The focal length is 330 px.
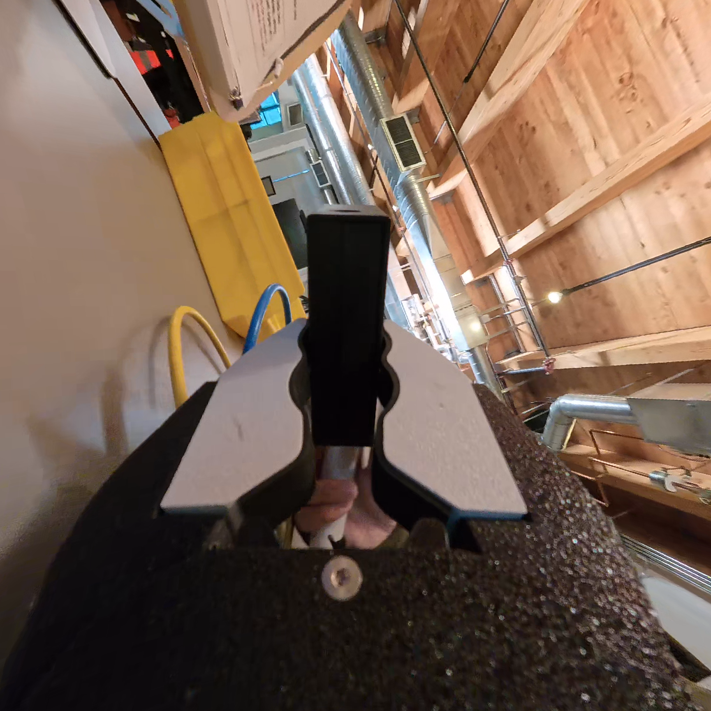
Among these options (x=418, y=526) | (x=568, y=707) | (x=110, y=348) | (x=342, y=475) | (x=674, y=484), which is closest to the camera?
(x=568, y=707)

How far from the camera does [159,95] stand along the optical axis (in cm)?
203.5

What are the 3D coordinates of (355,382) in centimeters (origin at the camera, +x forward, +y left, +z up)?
(11.5, 0.0, -0.9)

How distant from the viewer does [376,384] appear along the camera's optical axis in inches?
4.55

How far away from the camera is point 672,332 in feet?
8.52

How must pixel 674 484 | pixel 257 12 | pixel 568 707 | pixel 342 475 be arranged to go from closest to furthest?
pixel 568 707 → pixel 342 475 → pixel 257 12 → pixel 674 484

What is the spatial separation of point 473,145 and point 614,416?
2977 millimetres

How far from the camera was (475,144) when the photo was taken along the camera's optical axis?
140.78 inches

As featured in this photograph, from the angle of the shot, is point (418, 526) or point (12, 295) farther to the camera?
point (12, 295)

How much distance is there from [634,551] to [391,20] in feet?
20.97

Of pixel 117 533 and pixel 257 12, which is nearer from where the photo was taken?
pixel 117 533

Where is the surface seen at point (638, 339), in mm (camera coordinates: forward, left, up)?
(2813, -2322, 132)

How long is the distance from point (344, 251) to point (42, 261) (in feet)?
0.37

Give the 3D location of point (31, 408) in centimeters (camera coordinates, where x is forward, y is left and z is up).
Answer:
(8.9, 9.0, -1.5)

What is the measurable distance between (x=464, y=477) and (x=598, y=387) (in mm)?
4270

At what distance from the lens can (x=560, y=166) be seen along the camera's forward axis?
9.805ft

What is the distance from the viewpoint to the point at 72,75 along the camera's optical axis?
210 millimetres

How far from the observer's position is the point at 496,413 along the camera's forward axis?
85 millimetres

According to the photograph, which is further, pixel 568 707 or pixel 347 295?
pixel 347 295

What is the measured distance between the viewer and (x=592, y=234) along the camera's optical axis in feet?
9.71

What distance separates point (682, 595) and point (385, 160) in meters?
4.98

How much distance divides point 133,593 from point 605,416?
10.426 feet

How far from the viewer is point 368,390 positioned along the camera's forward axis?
4.57 inches
